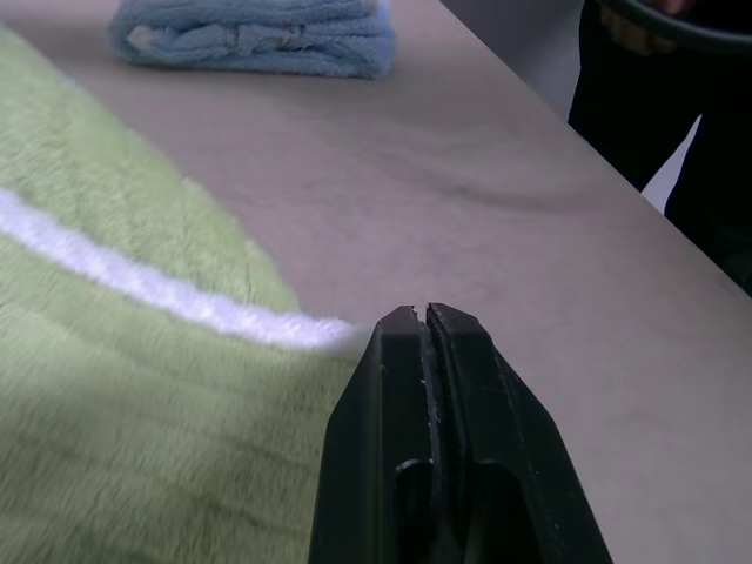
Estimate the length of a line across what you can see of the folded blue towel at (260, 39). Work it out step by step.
True span ≈ 15.4 cm
Edge pixels: (109, 39), (395, 39)
Apparent span = 395 - 109 = 286 px
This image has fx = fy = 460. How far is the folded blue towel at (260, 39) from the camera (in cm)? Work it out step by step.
Depth = focal length × true span / apparent span = 460 × 15.4 / 286 = 24.8 cm
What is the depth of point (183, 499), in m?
0.075
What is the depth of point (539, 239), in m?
0.175
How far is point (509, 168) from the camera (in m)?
0.210
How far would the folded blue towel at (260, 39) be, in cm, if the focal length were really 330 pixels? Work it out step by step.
Depth = focal length × true span / apparent span = 330 × 15.4 / 286 = 17.8 cm
